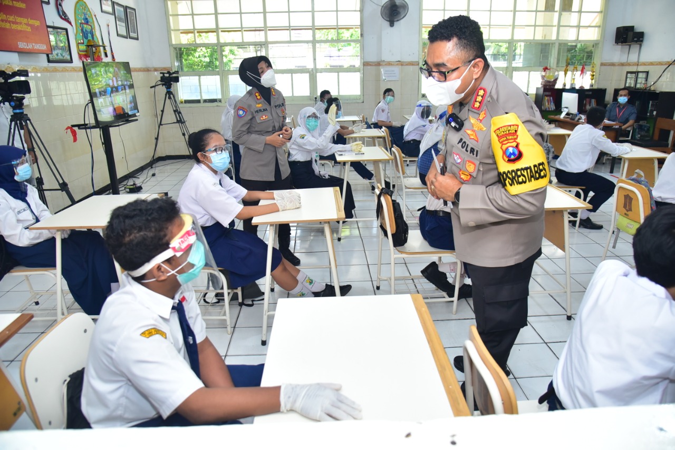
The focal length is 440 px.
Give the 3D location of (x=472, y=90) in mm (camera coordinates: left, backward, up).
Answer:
(-470, -1527, 470)

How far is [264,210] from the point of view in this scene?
2.53m

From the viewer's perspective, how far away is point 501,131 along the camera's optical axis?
1.38 m

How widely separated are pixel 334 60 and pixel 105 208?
6208 mm

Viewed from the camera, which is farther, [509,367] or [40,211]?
[40,211]

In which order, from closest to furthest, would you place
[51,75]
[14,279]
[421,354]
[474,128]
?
1. [421,354]
2. [474,128]
3. [14,279]
4. [51,75]

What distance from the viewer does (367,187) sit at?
19.1 ft

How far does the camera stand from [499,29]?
8.12 meters

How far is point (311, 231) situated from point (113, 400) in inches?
127

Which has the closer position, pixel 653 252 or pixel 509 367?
pixel 653 252

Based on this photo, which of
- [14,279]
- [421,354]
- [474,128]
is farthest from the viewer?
[14,279]

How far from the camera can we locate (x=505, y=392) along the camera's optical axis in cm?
96

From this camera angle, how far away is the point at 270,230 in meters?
2.45

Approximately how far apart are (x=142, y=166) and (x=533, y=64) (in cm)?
734

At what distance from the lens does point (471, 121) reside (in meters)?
1.54

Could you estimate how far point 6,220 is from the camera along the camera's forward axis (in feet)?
7.95

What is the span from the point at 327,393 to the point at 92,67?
495 centimetres

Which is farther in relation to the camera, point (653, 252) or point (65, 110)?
point (65, 110)

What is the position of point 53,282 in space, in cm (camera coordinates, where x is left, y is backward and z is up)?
(218, -337, -44)

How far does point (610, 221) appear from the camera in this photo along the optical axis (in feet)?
14.6

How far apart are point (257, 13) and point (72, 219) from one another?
6.43 m

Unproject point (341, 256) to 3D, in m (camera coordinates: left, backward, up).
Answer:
(-0.03, -3.68, -0.27)

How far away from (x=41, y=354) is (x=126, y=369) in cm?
30
